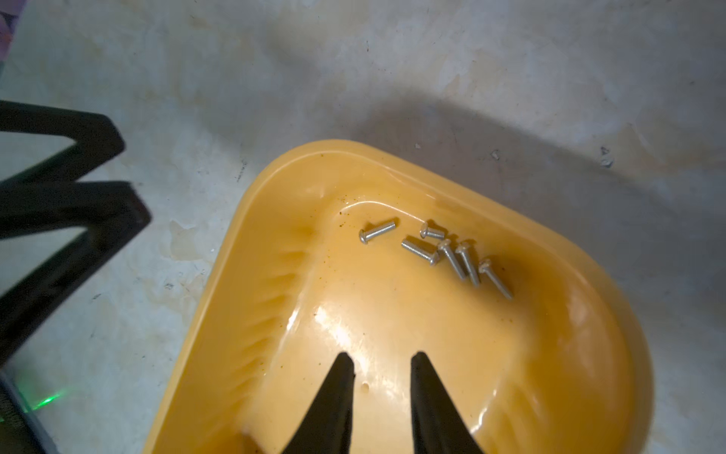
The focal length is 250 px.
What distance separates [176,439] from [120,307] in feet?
0.505

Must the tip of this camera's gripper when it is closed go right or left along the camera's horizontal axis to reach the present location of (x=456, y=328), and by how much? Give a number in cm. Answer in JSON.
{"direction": "right", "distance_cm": 4.8}

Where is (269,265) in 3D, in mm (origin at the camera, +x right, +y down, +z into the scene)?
(-56, 22, 147)

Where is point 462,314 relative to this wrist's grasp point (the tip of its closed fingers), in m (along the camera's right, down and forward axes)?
(0.051, -0.002, 0.054)

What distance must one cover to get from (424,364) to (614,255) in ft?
0.402

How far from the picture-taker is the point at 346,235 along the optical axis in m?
0.169

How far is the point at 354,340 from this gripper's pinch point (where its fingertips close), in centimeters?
7.4

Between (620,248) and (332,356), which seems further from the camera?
(332,356)

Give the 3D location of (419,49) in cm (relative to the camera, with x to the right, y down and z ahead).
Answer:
(3.4, -10.3, 16.1)

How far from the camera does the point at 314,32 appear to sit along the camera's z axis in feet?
0.594

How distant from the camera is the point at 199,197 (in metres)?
0.205

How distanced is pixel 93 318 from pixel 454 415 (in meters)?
0.324

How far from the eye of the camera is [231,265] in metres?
0.120

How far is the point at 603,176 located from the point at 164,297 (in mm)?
315

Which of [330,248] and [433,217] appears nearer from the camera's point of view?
[433,217]

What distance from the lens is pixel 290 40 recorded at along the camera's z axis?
18.6cm

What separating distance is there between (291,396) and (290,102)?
19.4 centimetres

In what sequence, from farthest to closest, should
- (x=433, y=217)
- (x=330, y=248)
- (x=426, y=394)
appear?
(x=330, y=248) > (x=433, y=217) > (x=426, y=394)

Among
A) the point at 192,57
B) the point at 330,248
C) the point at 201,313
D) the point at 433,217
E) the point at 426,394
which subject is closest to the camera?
the point at 426,394

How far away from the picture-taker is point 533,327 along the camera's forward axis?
0.450 feet

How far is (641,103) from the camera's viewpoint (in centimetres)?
13.0

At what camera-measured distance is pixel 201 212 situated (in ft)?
0.669

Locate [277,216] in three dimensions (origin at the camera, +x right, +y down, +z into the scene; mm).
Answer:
(-46, -4, 133)

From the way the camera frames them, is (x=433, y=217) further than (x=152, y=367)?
No

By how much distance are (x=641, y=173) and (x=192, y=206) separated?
292mm

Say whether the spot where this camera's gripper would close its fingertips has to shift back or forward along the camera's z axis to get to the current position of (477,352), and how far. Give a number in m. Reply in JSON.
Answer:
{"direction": "forward", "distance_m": 0.051}

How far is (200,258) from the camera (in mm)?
203
